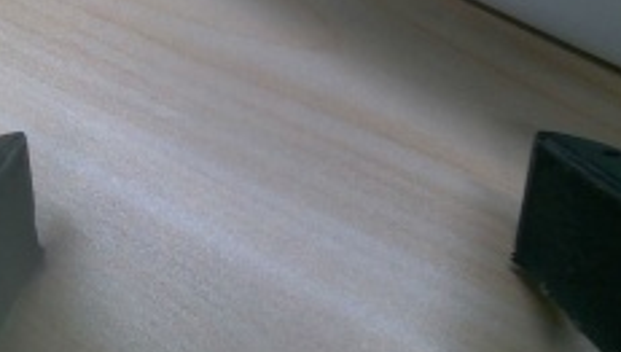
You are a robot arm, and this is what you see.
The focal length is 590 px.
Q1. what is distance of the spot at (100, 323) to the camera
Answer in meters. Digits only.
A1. 0.094

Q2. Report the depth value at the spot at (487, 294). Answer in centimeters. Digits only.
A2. 10.5

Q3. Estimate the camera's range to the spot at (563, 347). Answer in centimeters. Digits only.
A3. 10.3

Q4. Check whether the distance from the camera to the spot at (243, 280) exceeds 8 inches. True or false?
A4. false

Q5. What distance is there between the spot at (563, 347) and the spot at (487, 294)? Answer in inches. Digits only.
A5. 0.5

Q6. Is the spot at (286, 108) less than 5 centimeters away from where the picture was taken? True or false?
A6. false

